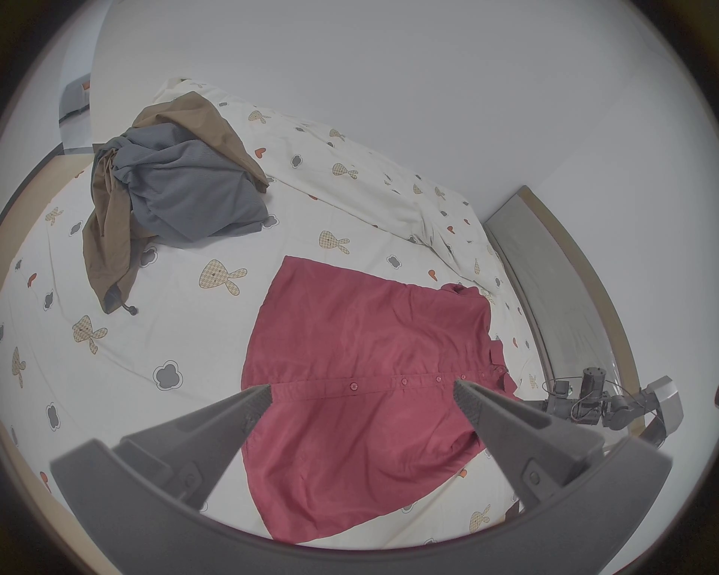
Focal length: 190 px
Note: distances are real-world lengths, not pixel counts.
1. Kindly provide the distance between the spot at pixel <382, 396> and the spot at pixel <231, 215>. A rough figure will do. Spell it out.
Forty-three centimetres
2. how far is the spot at pixel <257, 246> from the spot at pixel <310, 262> in real life
A rough figure will do. Spell it out.
Twelve centimetres
3. Does the spot at pixel <286, 450> lie farther from the camera than the spot at pixel <231, 215>? True or false?
False
4. Which one's nearer, the spot at pixel <257, 246> or the spot at pixel <418, 136>?
The spot at pixel <257, 246>
5. Depth to the spot at pixel <277, 309>, please. A rough figure will do. Spell it out.
Thirty-one centimetres
